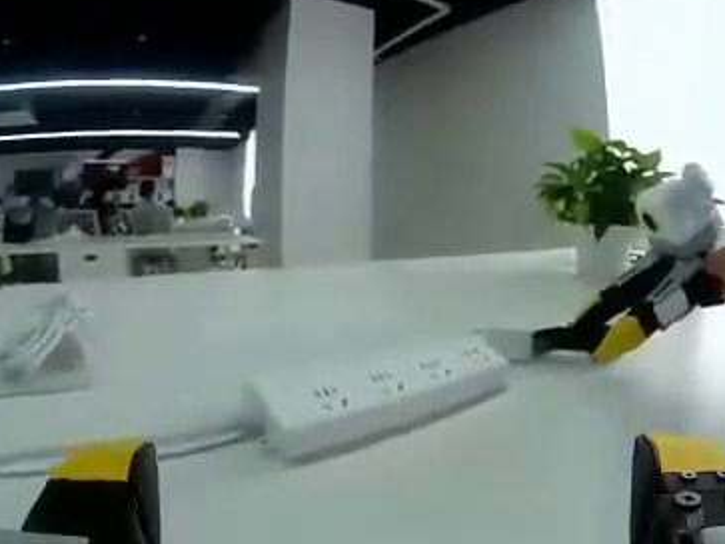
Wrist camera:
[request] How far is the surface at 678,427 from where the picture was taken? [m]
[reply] 0.227m
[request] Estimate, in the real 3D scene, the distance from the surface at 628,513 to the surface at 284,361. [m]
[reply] 0.334m
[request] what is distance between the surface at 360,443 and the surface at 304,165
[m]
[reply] 2.783m
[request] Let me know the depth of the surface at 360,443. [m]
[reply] 0.257m
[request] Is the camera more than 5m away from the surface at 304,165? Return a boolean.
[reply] false
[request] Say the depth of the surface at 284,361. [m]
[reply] 0.415m
